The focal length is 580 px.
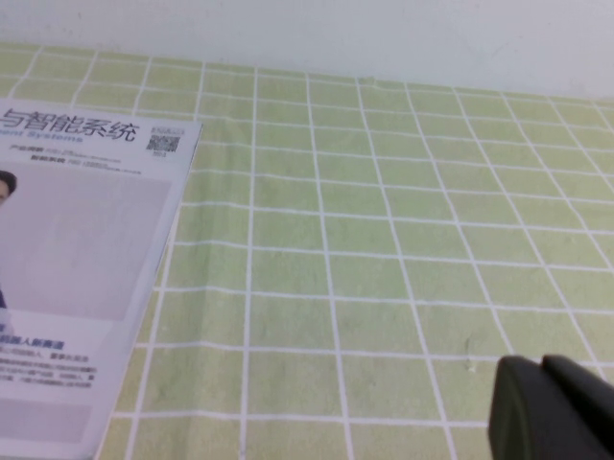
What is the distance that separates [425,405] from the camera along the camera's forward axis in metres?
0.30

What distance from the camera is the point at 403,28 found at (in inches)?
21.96

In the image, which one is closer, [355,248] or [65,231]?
[65,231]

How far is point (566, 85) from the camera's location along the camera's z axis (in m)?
0.61

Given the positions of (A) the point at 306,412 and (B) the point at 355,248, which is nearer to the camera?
(A) the point at 306,412

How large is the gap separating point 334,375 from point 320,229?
0.12 meters

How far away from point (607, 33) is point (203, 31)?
39.2 centimetres

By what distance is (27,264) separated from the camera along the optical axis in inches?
12.85

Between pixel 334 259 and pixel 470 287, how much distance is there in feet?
0.29

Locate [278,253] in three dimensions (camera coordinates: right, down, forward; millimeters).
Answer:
(-17, 7, 368)

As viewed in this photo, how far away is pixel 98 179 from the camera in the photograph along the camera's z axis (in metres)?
0.40

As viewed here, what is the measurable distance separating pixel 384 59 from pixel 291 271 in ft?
1.01

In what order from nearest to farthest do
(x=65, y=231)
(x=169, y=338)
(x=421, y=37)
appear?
(x=169, y=338) < (x=65, y=231) < (x=421, y=37)

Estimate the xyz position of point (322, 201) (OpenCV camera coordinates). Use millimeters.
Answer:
(13, -30, 418)

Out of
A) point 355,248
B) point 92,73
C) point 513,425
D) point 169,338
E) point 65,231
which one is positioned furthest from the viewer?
point 92,73

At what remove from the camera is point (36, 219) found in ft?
1.17

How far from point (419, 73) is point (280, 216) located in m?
0.28

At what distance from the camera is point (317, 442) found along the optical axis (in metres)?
0.27

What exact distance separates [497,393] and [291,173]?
337 mm

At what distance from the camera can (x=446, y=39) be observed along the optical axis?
56.9 cm

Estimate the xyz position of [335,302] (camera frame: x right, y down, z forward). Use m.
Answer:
(0.018, 0.035, 0.342)

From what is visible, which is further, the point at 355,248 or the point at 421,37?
the point at 421,37

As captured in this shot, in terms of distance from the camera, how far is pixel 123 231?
0.36m
